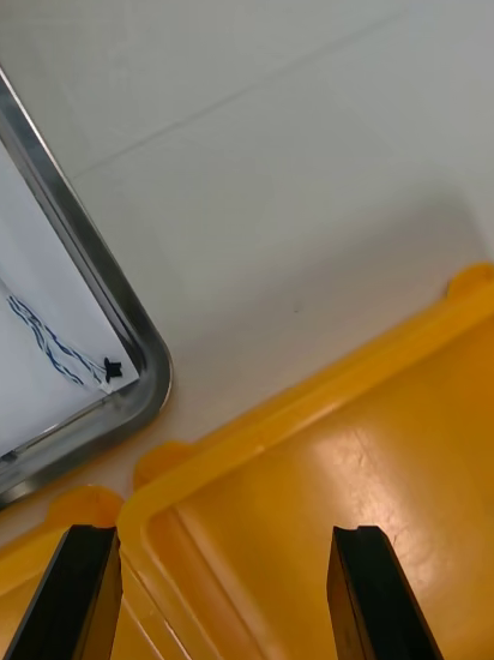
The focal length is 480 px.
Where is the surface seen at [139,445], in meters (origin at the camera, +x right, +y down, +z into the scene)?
(-0.070, 0.075, 0.309)

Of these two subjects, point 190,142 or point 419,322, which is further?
point 190,142

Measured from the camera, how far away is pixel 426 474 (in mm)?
351

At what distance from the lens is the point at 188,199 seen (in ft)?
0.963

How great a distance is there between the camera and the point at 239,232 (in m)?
0.302

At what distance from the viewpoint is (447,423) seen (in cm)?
34.9

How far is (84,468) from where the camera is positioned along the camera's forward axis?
0.997 feet

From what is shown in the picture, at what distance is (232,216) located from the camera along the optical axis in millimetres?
300

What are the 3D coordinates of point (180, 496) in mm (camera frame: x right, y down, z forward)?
(-35, 87, 249)

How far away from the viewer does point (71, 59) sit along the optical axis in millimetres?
268

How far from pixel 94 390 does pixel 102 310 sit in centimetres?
5.1

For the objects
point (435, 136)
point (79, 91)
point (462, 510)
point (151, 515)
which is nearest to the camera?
point (151, 515)

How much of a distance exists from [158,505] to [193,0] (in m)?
0.293

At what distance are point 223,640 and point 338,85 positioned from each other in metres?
0.352

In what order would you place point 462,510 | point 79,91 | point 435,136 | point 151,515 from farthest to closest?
1. point 462,510
2. point 435,136
3. point 79,91
4. point 151,515

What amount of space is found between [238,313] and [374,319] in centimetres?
9.5

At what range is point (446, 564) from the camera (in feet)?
1.199

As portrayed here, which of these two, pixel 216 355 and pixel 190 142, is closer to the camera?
pixel 190 142

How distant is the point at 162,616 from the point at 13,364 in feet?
0.548

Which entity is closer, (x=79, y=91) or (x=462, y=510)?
(x=79, y=91)

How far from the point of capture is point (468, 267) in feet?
1.107

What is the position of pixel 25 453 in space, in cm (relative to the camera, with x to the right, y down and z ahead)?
(-13.5, 7.5, 28.6)

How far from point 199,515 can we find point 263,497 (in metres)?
0.045
